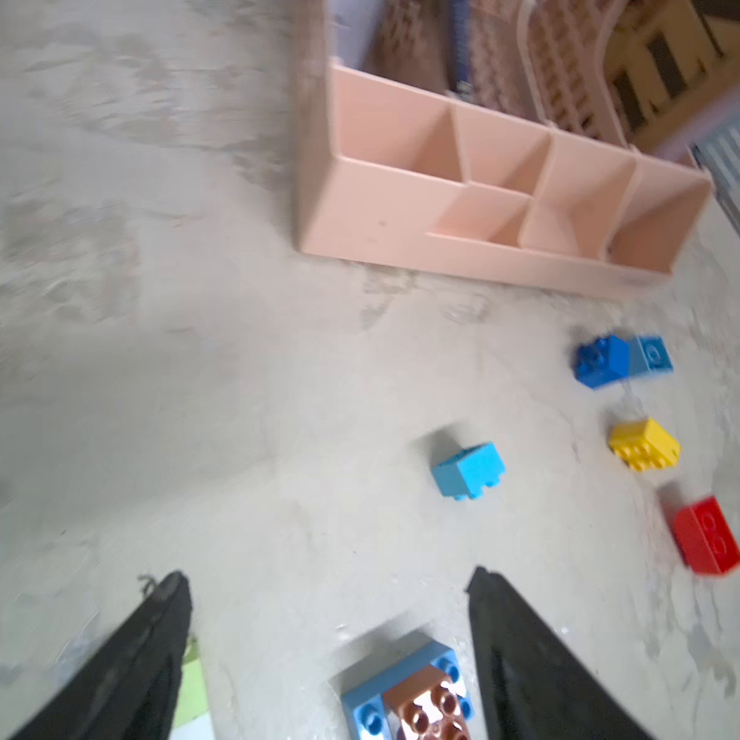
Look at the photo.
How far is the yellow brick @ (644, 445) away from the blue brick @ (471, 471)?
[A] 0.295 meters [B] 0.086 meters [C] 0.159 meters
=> [C]
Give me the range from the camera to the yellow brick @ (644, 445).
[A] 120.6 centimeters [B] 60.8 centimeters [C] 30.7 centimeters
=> [C]
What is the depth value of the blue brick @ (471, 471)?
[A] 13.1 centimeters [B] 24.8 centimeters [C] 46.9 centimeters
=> [B]
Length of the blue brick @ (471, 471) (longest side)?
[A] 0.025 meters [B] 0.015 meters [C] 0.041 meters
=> [C]
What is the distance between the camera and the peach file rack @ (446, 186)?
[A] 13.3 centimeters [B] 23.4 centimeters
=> [B]
